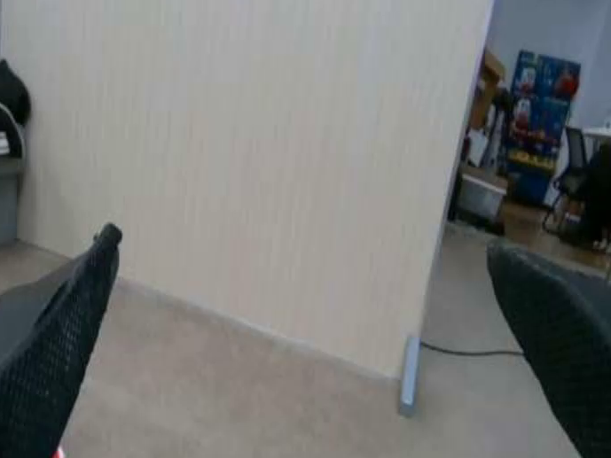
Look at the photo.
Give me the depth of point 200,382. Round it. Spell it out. ninety-two centimetres
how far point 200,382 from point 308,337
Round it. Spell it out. thirty-five centimetres
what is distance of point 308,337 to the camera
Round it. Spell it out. one hundred eighteen centimetres
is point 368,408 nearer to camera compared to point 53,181 yes
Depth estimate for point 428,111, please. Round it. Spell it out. one hundred six centimetres
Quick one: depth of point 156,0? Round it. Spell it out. one hundred twelve centimetres
